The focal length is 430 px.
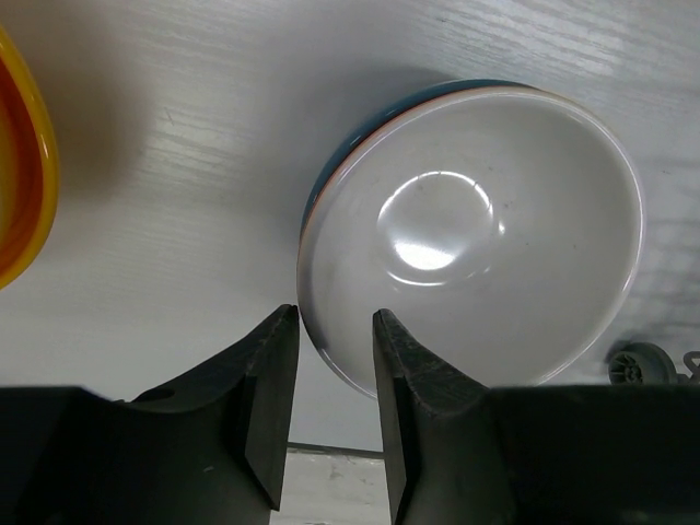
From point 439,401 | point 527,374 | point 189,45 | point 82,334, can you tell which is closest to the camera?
point 439,401

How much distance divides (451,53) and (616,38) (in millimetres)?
65

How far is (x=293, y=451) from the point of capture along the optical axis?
0.268 meters

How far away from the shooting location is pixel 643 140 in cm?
18.4

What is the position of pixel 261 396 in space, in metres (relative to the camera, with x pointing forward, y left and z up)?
(0.101, 0.021, -0.030)

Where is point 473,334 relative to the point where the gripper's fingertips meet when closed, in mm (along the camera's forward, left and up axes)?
(33, -57, -12)

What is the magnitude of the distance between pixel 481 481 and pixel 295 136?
152 millimetres

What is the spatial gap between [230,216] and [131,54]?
68mm

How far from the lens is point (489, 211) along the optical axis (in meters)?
0.180

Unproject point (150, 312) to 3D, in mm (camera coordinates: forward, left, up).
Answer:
(205, 98, -21)

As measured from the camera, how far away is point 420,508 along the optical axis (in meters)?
0.073

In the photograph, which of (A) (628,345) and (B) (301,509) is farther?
(B) (301,509)

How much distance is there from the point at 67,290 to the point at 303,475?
181mm

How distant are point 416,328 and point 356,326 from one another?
0.109 ft

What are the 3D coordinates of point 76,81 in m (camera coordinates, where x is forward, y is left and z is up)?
(0.153, 0.100, 0.068)

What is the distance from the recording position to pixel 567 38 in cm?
16.1

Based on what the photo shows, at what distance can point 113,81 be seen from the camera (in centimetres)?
15.4

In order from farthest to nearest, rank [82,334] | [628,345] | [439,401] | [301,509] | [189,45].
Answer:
[301,509]
[628,345]
[82,334]
[189,45]
[439,401]

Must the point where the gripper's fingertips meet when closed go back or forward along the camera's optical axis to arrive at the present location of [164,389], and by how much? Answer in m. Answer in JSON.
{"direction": "back", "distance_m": 0.071}

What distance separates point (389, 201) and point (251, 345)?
3.54 inches

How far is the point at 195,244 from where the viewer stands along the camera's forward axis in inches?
7.47

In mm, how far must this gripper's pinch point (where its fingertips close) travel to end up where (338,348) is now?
12

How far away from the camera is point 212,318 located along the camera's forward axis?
0.210 metres

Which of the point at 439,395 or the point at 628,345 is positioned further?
the point at 628,345

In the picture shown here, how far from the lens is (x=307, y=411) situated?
25.0 cm

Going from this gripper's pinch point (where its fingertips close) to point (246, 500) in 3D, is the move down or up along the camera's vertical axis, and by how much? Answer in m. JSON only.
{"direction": "down", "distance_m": 0.032}

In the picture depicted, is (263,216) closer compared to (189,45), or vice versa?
(189,45)
